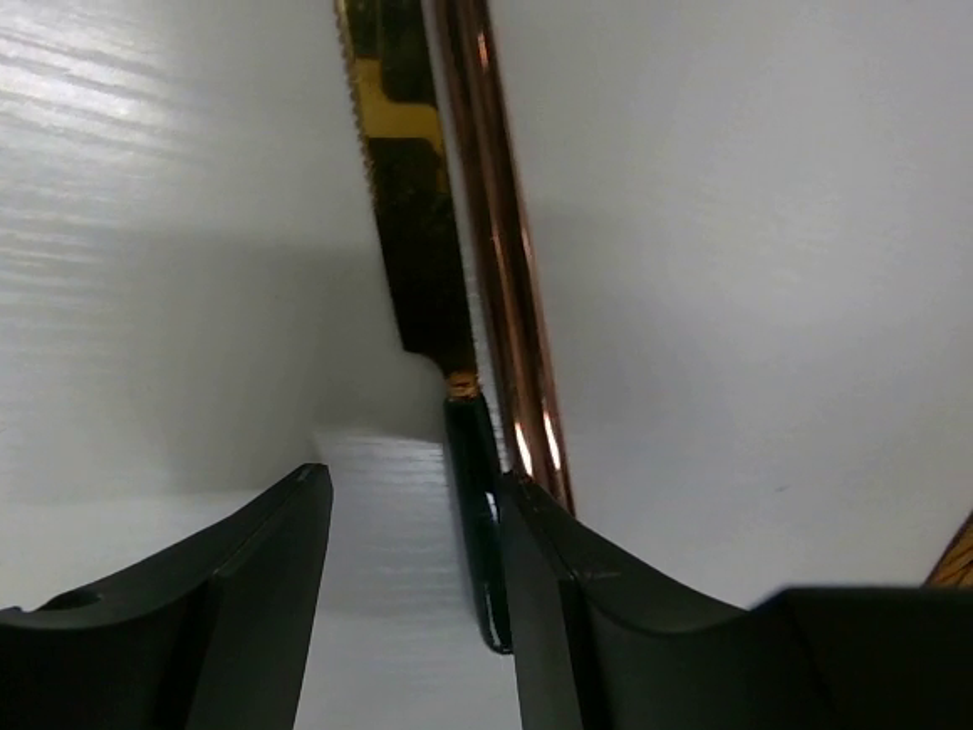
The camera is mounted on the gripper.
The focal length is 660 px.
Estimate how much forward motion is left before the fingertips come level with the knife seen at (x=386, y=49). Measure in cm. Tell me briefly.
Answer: About 4.2 cm, forward only.
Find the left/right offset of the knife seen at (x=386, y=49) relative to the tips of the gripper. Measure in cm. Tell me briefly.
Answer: Should be 0.3 cm to the left.
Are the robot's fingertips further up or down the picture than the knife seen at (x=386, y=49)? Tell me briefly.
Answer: The robot's fingertips are further down in the picture.
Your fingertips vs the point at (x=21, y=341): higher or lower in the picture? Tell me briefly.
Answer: The fingertips are lower in the picture.
